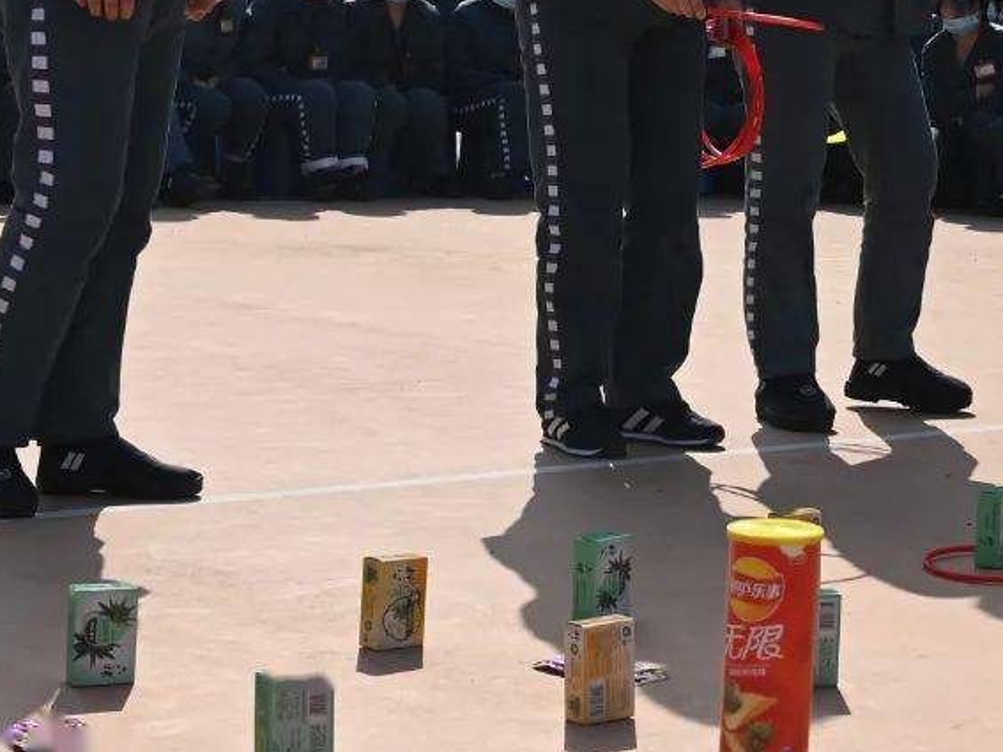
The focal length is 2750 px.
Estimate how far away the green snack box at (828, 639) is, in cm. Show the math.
Edge pixels: (830, 587), (825, 691)
True size ≈ 15.1 cm
Size in the image = √((830 − 825)² + (691 − 587)²) = 104 px
Depth = focal length × true size / size in the image = 2750 × 15.1 / 104 = 399.3 cm
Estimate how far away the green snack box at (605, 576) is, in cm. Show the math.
Edge pixels: (601, 531), (601, 616)
True size ≈ 13.2 cm
Size in the image = 616 − 531 = 85 px
Depth = focal length × true size / size in the image = 2750 × 13.2 / 85 = 427.1 cm
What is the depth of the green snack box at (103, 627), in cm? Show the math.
Edge pixels: (103, 579), (103, 688)
True size ≈ 15.2 cm
Size in the image = 688 − 579 = 109 px
Depth = focal length × true size / size in the image = 2750 × 15.2 / 109 = 383.5 cm
